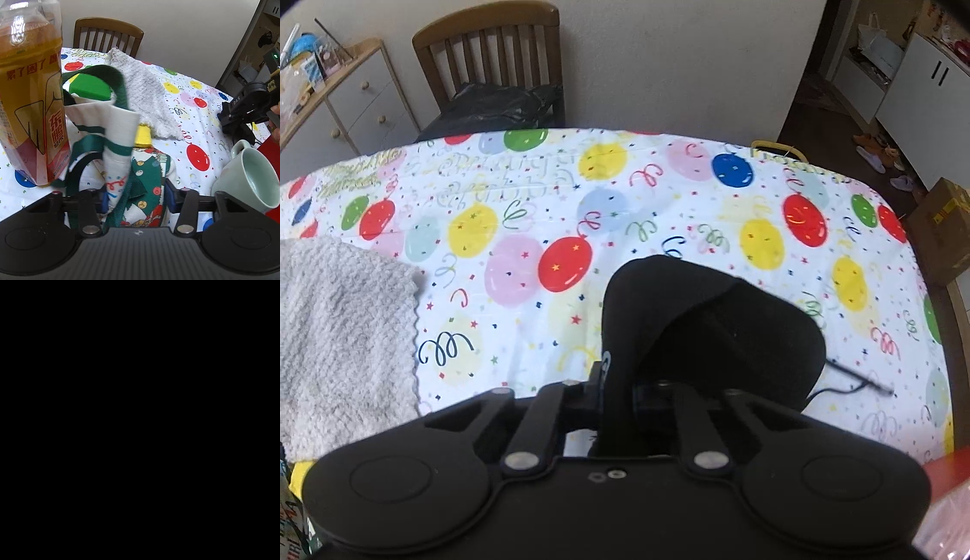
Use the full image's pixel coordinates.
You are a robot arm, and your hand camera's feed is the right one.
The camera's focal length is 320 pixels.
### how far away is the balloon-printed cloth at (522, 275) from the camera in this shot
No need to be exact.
8 inches

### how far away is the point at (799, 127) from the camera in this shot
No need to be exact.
60 inches

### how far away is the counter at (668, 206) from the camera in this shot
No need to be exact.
9 inches

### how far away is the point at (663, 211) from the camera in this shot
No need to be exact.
9 inches

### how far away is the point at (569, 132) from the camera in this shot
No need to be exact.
11 inches

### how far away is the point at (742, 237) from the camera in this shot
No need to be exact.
9 inches

